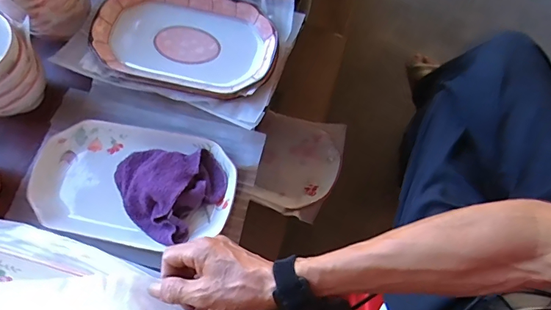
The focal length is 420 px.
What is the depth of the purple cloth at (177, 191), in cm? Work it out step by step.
Opposite edges: (115, 184), (227, 184)
Real size ≈ 16.3 cm
Size in the image = 227 - 115 = 112 px
Depth = focal length * real size / size in the image = 420 * 16.3 / 112 = 61.1 cm
